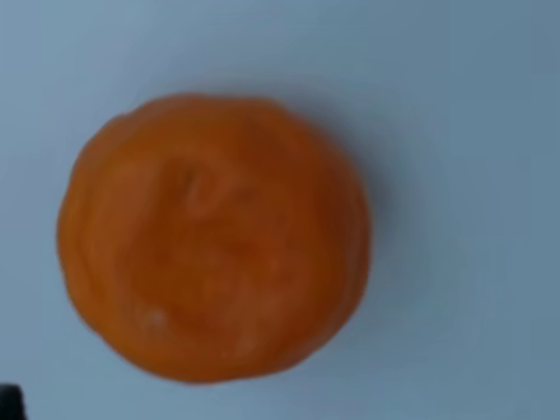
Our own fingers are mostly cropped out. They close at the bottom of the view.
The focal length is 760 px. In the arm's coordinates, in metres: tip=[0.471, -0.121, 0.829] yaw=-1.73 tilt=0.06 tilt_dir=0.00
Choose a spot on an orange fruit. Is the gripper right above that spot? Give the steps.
Orange fruit: at (214, 229)
Going straight down, the gripper lands at: (307, 290)
Error right in the image ≈ -0.020 m
Error up in the image ≈ 0.012 m
Image right, in the arm's axes = (cos(yaw), sin(yaw)) = (cos(-1.73), sin(-1.73)) = (-0.159, -0.987)
Image up, in the arm's axes = (-sin(yaw), cos(yaw)) = (0.987, -0.159)
Move = error right × image right + error up × image up = -0.020 × (-0.159, -0.987) + 0.012 × (0.987, -0.159) = (0.015, 0.018) m
Goal = tip + move = (0.471, -0.121) + (0.015, 0.018) = (0.486, -0.103) m
Length of the move = √(0.015² + 0.018²) = 0.023 m
Lined up (within 0.02 m)? 0.023 ≥ 0.02, so no
